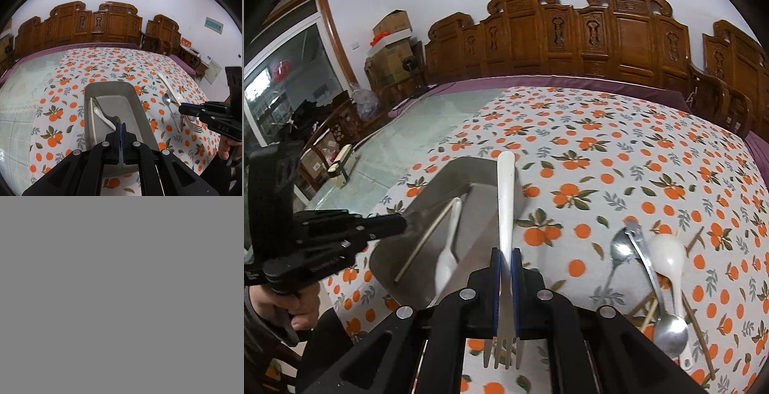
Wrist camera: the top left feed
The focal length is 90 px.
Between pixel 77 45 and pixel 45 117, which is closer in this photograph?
pixel 45 117

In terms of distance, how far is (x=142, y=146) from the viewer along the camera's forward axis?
75 millimetres

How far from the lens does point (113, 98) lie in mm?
268

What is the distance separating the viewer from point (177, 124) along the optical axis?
0.24 m

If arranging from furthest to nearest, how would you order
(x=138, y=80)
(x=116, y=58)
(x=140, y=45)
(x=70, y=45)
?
(x=140, y=45) > (x=70, y=45) > (x=116, y=58) > (x=138, y=80)

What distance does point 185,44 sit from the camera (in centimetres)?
118.7

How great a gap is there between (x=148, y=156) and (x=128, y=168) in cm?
12.9

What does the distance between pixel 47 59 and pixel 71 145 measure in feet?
1.86

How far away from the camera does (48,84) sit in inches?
10.41

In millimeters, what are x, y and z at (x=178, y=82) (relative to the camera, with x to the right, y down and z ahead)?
(310, -108, 420)

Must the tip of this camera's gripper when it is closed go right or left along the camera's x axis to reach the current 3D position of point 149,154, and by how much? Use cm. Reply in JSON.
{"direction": "right", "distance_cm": 2.4}

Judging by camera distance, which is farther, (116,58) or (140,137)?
(116,58)

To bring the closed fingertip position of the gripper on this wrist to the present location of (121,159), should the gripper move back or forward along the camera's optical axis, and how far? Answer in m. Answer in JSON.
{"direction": "forward", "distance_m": 0.036}

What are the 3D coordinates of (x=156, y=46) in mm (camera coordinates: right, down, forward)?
(359, -566, 757)

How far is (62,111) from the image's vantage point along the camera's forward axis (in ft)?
0.70

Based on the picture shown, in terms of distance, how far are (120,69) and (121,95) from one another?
0.548 ft

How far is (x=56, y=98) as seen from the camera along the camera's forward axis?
237 mm

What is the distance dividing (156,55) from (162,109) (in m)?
0.57

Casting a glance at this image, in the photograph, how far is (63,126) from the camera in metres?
0.19

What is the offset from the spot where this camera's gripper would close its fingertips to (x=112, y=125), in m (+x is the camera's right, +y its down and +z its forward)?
(-0.020, 0.018, 0.079)

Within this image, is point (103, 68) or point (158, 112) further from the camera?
point (103, 68)

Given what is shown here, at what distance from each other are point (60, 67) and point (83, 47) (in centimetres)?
66.0

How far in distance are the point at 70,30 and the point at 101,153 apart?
4.524 ft

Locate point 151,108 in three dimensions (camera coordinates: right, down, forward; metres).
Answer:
(0.091, 0.018, 0.271)

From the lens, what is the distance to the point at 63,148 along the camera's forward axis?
15.6 cm

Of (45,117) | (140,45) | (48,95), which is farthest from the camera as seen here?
(140,45)

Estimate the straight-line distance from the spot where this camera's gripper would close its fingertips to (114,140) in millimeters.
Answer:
43
